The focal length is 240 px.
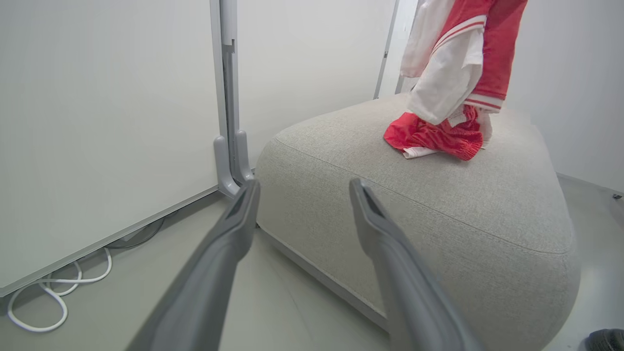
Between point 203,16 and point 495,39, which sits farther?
point 203,16

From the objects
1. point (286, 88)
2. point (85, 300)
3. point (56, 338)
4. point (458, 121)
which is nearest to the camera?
point (458, 121)

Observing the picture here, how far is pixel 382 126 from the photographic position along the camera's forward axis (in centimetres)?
51.9

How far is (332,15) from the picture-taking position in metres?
0.91

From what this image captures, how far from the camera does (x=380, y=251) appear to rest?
6.7 cm

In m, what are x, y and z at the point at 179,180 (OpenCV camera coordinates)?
(-0.366, 0.033, 0.650)

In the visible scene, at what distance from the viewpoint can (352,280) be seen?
42.5 cm

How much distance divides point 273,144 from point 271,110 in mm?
380

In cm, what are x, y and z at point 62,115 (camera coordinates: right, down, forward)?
(-45.0, -9.4, 40.5)

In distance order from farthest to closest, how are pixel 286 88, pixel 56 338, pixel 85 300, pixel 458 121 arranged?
pixel 286 88 > pixel 85 300 > pixel 56 338 > pixel 458 121

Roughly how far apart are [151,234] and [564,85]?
1.74m

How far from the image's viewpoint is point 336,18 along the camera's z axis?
0.93 metres

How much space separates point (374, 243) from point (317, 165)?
1.175 feet

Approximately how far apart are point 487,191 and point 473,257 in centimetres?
10.3

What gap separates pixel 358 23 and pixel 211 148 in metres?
0.87

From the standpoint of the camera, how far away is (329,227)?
419mm

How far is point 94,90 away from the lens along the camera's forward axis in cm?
43.3

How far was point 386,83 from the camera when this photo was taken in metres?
1.50

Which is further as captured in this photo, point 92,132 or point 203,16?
point 203,16

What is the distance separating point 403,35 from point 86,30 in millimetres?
1412

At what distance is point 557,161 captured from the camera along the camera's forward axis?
3.773ft

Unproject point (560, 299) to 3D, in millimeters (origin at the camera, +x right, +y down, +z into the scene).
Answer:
(296, 157, 263)

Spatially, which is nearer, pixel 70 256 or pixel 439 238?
pixel 439 238
